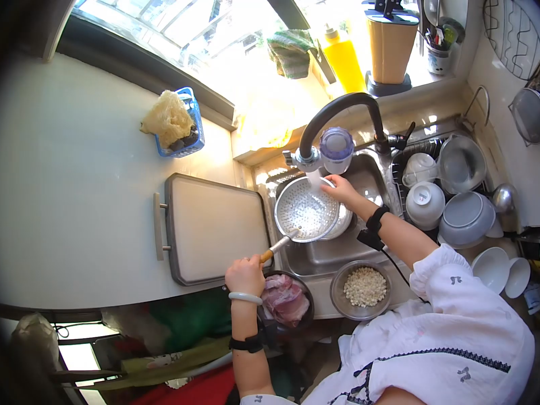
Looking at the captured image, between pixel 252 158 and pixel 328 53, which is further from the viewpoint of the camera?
pixel 252 158

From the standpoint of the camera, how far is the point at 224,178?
0.690m

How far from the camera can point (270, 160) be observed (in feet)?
2.386

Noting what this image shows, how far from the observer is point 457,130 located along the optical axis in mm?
393

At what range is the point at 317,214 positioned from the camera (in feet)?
1.842

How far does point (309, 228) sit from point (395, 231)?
24.3cm

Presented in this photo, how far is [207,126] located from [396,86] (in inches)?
24.57

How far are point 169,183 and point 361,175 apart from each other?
25.50 inches

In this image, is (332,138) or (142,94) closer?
(332,138)

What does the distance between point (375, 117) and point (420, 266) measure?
31.1cm

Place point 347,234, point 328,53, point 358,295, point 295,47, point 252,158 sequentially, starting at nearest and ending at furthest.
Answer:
point 295,47, point 328,53, point 358,295, point 252,158, point 347,234

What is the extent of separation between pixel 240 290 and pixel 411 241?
0.349 m

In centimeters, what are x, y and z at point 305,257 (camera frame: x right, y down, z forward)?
(13.6, 21.2, 77.3)

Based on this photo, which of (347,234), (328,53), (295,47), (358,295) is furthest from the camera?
(347,234)

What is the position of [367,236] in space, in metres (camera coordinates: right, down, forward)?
(0.228, 0.081, 0.447)

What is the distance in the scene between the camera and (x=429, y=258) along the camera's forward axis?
0.860ft

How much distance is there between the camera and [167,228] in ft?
1.405

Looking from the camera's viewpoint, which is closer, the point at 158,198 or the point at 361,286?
the point at 158,198

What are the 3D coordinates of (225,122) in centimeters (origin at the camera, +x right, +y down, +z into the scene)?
(-16.2, -28.5, 69.2)

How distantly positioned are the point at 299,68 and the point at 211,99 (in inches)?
14.85

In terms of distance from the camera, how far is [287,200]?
1.971 feet

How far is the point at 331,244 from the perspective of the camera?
83.1 centimetres

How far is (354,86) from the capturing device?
459 mm
